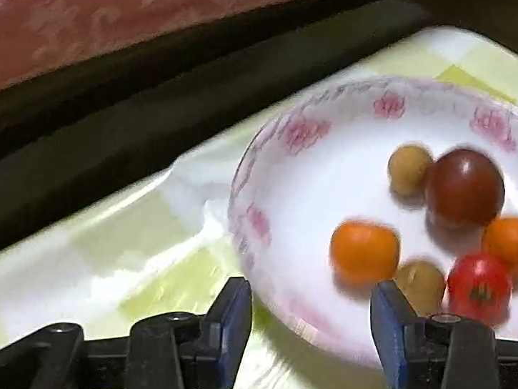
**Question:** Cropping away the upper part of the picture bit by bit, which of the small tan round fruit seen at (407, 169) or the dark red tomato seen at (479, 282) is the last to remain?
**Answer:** the dark red tomato

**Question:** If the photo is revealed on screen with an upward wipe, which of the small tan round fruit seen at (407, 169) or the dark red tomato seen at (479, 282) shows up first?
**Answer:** the dark red tomato

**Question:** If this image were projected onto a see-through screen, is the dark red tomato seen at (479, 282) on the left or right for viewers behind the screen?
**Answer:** left

